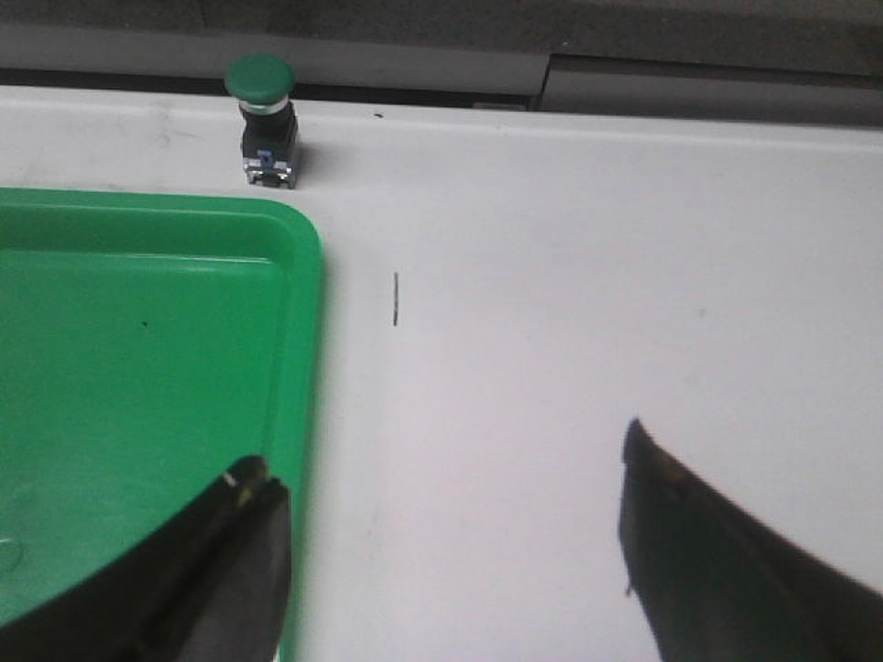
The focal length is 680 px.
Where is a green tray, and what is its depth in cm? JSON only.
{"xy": [157, 313], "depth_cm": 37.6}
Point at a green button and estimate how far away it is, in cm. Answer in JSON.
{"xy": [258, 79], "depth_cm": 38.0}
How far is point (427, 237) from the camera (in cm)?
42.7
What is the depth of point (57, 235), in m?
0.38
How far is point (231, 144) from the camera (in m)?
0.45
